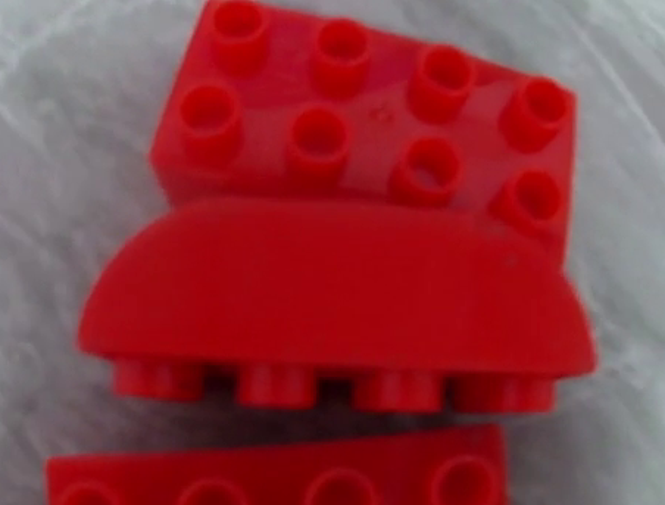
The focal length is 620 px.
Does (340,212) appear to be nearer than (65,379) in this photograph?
Yes

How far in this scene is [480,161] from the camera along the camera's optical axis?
0.089m

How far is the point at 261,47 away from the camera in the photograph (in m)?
0.088

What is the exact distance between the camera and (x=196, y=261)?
0.069m

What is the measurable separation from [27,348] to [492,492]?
3.06 inches

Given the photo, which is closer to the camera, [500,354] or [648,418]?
[500,354]

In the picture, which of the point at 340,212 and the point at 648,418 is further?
the point at 648,418

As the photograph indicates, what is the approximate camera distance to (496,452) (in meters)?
0.077

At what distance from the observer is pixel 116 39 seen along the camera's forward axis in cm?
11.2

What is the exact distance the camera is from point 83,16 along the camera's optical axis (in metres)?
0.113

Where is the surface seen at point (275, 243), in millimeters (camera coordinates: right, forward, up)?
(-6, 71, 1)

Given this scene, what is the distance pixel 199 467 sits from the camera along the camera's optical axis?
0.072 meters

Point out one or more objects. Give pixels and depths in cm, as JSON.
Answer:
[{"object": "studded brick", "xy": [371, 119], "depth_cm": 8.9}]

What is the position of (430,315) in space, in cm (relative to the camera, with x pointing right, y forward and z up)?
(1.1, 7.0, -0.7)

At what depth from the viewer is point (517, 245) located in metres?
0.074

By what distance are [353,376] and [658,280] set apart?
7.3 cm

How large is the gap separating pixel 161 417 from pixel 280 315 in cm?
3.9
